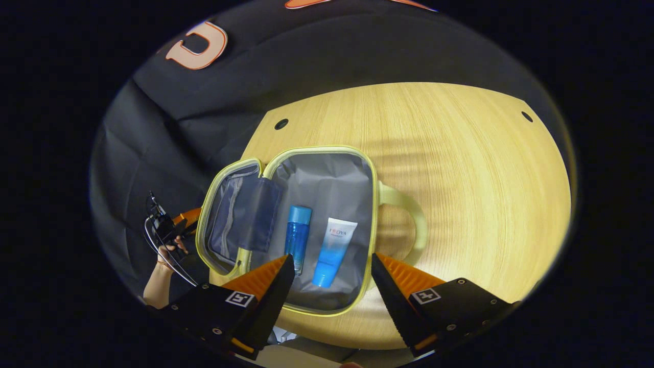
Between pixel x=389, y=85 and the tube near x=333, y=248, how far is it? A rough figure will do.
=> ~21 in.
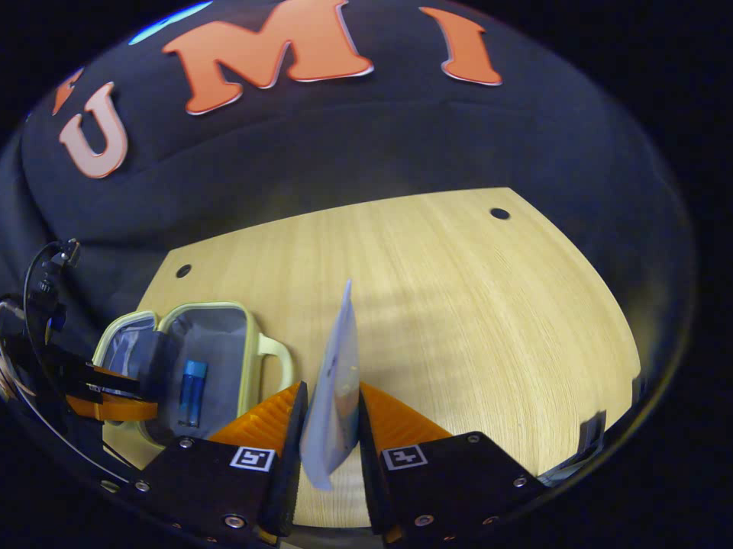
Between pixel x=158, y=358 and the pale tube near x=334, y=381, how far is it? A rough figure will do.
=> ~14 in.
